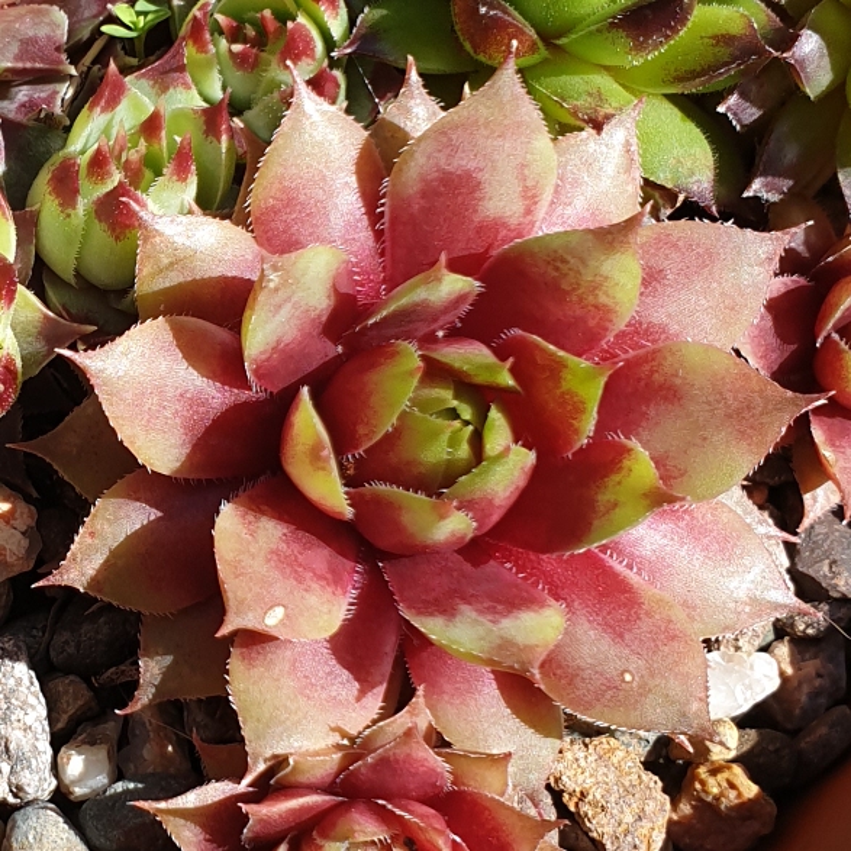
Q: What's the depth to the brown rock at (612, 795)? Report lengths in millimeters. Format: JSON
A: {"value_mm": 171}
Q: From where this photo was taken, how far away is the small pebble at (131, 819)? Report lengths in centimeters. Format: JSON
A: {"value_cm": 16.3}
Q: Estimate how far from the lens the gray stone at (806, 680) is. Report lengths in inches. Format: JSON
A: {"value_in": 7.3}
